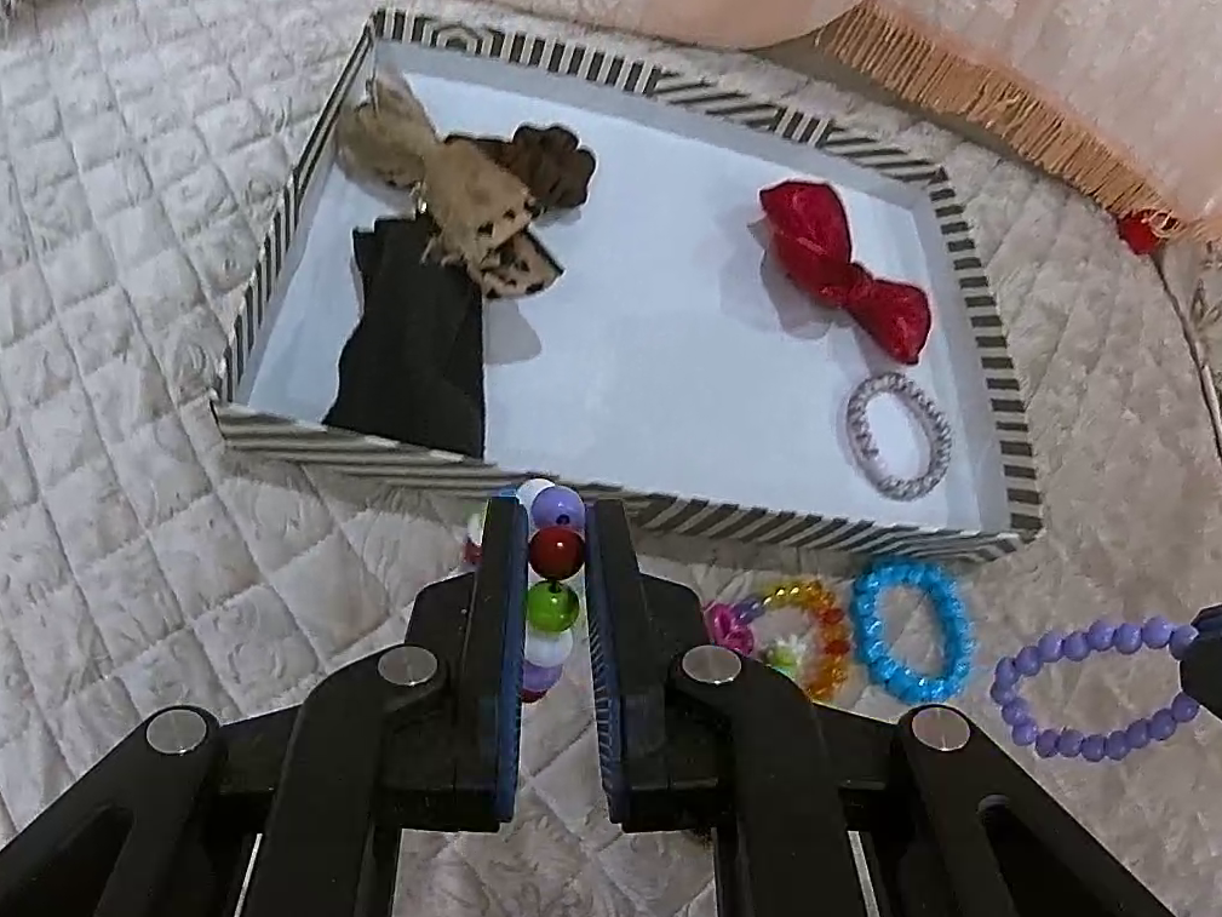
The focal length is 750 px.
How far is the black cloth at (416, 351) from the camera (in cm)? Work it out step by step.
True size ≈ 6.4 cm
Edges: (403, 441), (432, 254)
Apparent size = sqrt((432 - 403)^2 + (441 - 254)^2) = 189 px
Distance from the camera = focal length * true size / apparent size = 750 * 6.4 / 189 = 25.4 cm
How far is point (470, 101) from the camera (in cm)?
36.1
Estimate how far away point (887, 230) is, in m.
0.389
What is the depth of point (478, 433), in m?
0.246
